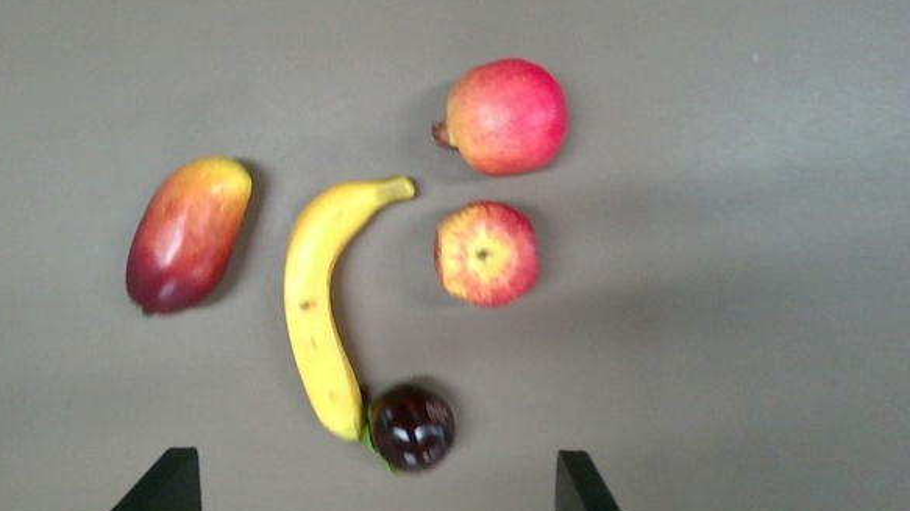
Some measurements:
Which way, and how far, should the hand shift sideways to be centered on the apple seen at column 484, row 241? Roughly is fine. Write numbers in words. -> fifty-three millimetres to the right
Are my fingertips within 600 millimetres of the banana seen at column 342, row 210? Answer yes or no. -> yes
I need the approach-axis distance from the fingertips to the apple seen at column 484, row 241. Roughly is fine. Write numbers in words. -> two hundred seventeen millimetres
